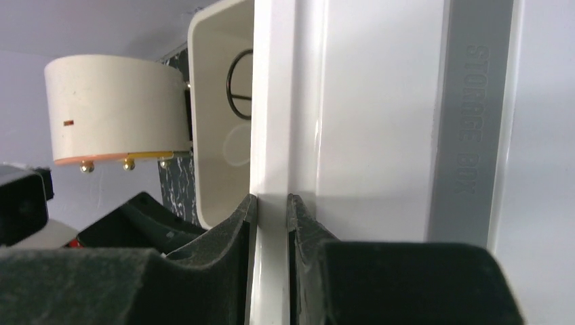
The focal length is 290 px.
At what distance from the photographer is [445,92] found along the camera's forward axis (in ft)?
0.464

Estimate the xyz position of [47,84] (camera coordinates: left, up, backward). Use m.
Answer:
(0.418, 0.140, -0.506)

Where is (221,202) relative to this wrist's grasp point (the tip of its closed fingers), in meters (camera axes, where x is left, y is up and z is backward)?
(0.083, -0.033, -0.252)

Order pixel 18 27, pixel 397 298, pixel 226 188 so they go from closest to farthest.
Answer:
pixel 397 298, pixel 226 188, pixel 18 27

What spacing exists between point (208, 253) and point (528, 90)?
16.0cm

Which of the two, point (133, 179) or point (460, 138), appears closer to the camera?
point (460, 138)

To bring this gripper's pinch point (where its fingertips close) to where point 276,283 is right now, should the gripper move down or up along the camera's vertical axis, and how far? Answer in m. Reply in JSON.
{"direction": "down", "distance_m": 0.041}

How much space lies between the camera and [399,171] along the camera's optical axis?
0.493 feet

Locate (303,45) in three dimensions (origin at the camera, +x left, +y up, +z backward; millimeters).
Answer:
(-7, 58, -140)

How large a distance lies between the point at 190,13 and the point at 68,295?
63.6 cm

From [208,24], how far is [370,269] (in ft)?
1.264

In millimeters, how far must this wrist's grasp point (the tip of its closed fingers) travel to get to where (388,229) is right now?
62

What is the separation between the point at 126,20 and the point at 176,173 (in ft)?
1.151

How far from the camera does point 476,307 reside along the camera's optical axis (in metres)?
0.030

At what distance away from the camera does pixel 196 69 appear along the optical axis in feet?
1.258

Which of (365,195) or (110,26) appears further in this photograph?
(110,26)

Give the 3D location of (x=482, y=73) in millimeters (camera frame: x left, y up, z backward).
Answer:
(-93, 44, -138)

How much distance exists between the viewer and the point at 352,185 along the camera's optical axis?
0.151m

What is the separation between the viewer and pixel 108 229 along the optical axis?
20.7cm

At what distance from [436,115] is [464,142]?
2.1 cm

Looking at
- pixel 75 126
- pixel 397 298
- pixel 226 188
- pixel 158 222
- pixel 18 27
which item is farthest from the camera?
pixel 18 27

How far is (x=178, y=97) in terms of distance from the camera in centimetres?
58.7

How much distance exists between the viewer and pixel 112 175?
763 millimetres

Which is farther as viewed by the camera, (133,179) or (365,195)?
(133,179)

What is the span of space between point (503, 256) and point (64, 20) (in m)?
0.720

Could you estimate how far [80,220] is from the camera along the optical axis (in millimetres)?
710

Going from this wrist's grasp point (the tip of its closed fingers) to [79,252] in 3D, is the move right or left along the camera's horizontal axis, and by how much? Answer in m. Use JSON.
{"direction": "left", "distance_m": 0.016}
